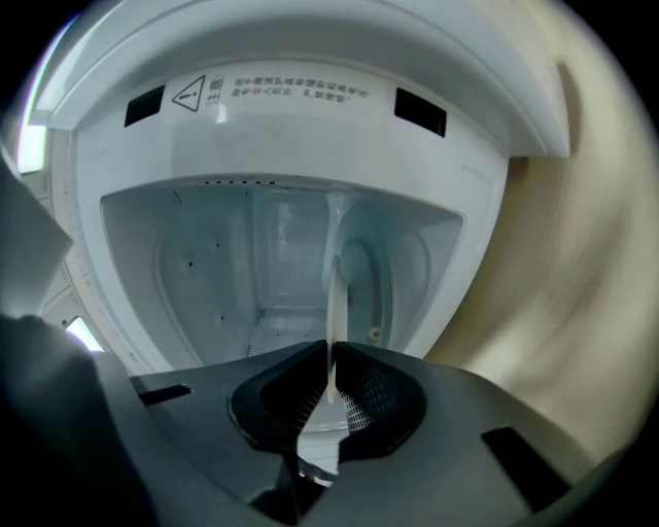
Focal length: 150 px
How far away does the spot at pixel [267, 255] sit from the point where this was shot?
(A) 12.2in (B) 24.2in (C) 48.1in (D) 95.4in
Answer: A
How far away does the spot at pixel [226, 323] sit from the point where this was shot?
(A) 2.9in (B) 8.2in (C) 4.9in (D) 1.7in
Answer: B
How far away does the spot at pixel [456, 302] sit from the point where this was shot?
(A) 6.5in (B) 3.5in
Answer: B
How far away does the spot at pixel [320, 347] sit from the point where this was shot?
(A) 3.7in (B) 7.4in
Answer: A
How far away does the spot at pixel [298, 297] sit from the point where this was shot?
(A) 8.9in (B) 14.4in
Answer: B
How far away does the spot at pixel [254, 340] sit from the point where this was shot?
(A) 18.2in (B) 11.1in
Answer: B
